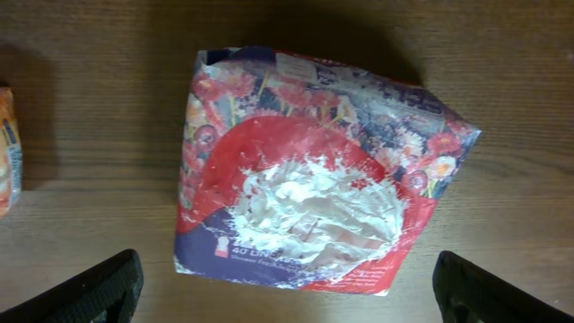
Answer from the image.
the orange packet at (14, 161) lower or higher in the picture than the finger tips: Higher.
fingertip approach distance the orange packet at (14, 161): 3.0 in.
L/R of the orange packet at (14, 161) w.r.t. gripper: Left.
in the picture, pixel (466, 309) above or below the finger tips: Below.
